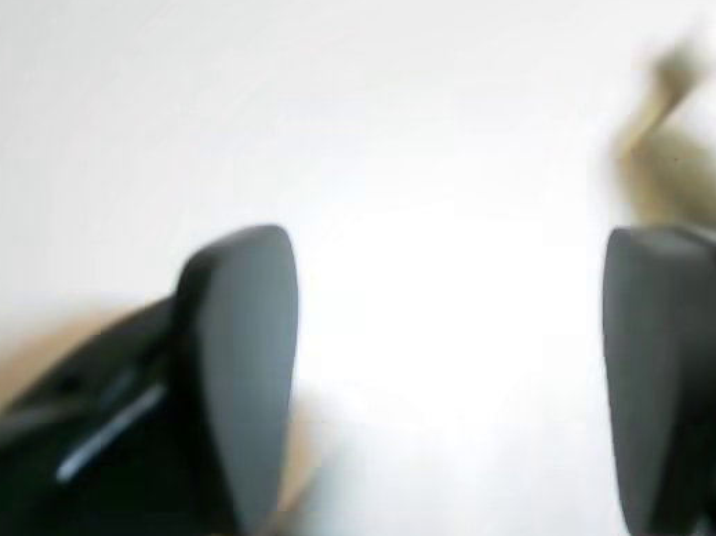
Q: pixel 493,108 vs pixel 294,166, which is further away
[A] pixel 493,108
[B] pixel 294,166
A: A
Q: Compute the norm of the vector from pixel 435,139 to pixel 581,493.
[A] 4 cm
[B] 9 cm
A: B
Q: Camera-to-pixel 553,62 range?
[A] 72 cm
[B] 38 cm
[C] 20 cm
A: C
